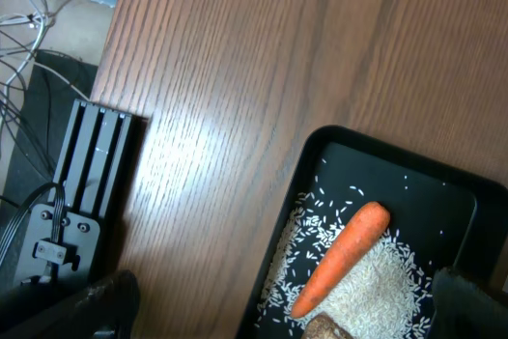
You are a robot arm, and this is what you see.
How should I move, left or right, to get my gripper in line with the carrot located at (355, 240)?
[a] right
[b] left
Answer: [a]
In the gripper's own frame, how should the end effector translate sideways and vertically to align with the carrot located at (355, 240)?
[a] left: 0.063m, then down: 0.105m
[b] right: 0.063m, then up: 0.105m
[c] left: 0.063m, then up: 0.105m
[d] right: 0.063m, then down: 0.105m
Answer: [d]
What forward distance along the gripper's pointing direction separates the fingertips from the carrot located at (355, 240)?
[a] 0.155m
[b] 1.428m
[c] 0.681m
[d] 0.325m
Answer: [a]
